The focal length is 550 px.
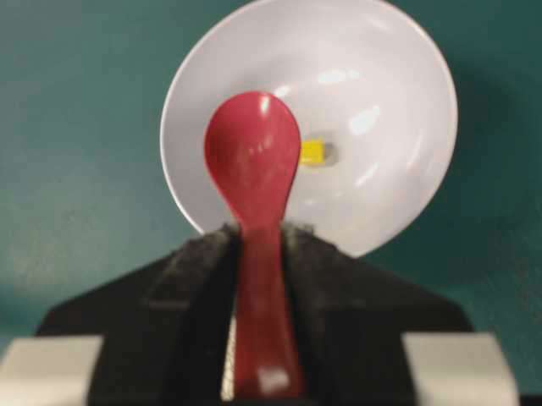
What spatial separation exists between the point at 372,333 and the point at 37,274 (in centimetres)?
32.8

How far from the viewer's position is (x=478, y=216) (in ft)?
0.993

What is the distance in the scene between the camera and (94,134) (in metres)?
0.373

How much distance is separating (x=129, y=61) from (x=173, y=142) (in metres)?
0.125

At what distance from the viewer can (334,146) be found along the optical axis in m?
0.311

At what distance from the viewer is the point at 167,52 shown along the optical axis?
0.373m

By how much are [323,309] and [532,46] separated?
0.944 ft

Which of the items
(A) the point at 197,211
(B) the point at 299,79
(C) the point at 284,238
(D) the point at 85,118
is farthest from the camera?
(D) the point at 85,118

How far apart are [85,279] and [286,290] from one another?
0.260m

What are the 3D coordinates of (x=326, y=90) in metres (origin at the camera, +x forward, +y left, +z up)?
(0.318, -0.034, 0.069)

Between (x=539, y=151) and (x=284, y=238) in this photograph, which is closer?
(x=284, y=238)

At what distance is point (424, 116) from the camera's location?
27.8 cm

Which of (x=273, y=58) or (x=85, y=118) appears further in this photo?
(x=85, y=118)

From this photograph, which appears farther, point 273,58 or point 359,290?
point 273,58

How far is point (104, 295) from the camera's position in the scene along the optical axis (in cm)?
9.4

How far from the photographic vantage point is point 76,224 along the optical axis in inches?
14.29

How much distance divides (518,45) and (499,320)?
157 millimetres

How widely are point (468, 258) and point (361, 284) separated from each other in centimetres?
22.1

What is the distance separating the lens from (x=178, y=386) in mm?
80

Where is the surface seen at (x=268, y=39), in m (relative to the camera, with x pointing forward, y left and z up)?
(0.307, 0.000, 0.096)

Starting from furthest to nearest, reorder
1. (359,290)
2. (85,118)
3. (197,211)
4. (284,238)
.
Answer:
1. (85,118)
2. (197,211)
3. (284,238)
4. (359,290)

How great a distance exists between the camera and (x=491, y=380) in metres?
0.068

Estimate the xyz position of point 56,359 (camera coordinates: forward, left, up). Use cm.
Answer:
(7.0, 2.7, -1.9)
